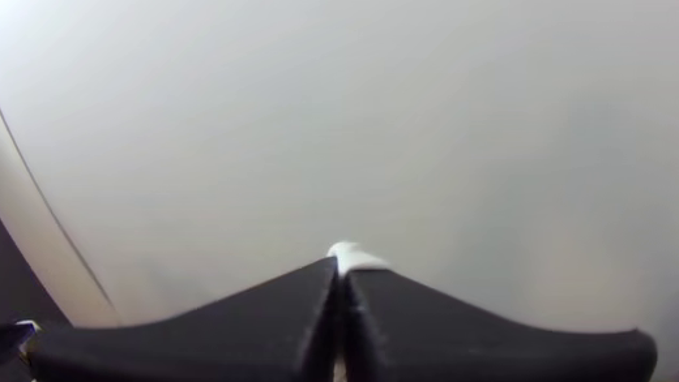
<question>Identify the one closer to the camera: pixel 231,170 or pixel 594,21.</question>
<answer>pixel 594,21</answer>
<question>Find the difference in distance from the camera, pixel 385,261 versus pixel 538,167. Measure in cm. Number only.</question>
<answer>16.3</answer>
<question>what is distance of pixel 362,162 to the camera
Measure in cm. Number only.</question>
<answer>57.8</answer>
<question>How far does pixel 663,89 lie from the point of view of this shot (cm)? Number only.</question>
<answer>38.0</answer>
